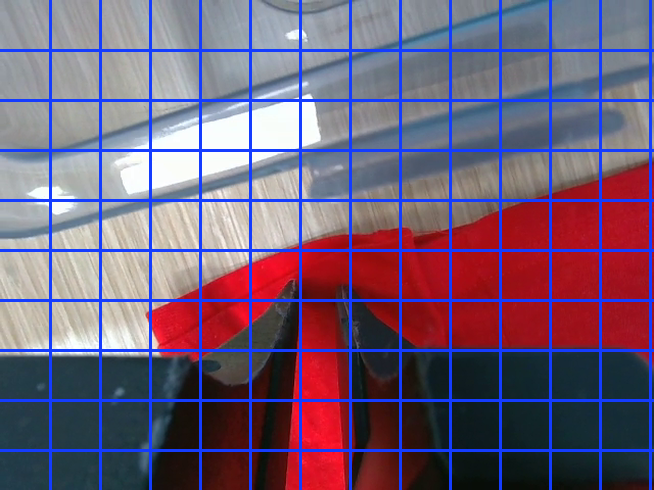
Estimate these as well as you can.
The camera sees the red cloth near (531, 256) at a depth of 0.136 meters.
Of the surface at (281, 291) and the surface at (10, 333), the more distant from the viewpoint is the surface at (10, 333).
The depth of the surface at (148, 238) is 0.168 meters.
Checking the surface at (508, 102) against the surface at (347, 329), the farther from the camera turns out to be the surface at (508, 102).
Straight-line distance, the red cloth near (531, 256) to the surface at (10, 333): 0.231 meters.
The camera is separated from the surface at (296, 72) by 0.145 meters.
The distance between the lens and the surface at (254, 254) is 0.159 meters.
